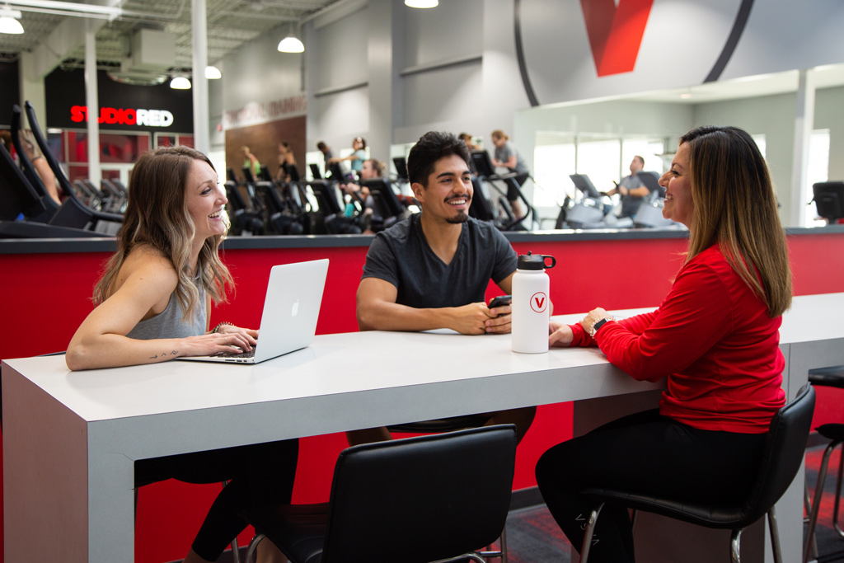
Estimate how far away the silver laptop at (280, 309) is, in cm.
138.8
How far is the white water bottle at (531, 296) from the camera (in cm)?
146.0
